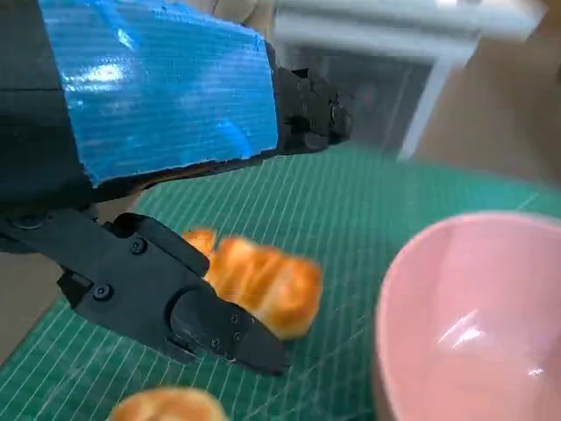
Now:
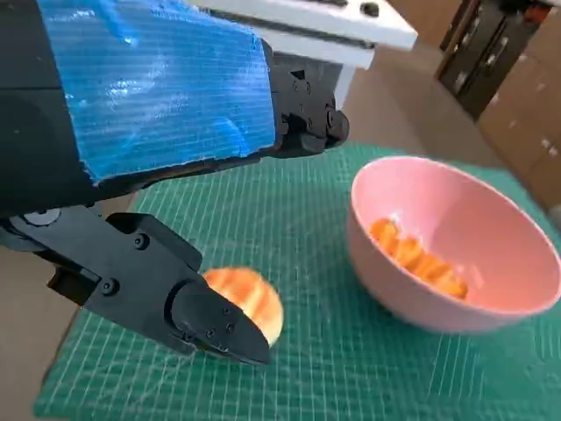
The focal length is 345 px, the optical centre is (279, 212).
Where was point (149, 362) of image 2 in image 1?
out of view
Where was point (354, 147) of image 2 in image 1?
[430, 175]
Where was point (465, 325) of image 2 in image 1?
out of view
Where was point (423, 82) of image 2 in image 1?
[543, 80]
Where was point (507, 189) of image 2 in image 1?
out of view
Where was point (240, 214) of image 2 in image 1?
hidden
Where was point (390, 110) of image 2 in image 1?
[495, 114]
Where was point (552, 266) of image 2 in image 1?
out of view
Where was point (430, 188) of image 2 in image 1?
[549, 268]
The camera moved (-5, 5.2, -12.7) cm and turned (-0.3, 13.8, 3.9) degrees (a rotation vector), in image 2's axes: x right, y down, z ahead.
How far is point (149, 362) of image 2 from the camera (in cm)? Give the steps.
In image 1: out of view, so can't triangulate
Depth ≈ 25.9 cm
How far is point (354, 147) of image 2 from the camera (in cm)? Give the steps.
In image 1: (430, 175)
Lens distortion: small
Without the rotation = (430, 175) rotated by (0.3, -13.8, -3.9) degrees = (336, 169)
Disparity in y = 169 - 147 = 22 px
Pixels from centre = 169 - 212 = -43 px
Depth = (focal length * move down - pixels from centre * move ahead) / disparity = (345 * 5.2 - (-43) * (-12.7)) / 22 = (1794 - 546.1) / 22 = 1247.9 / 22 = 56.7 cm
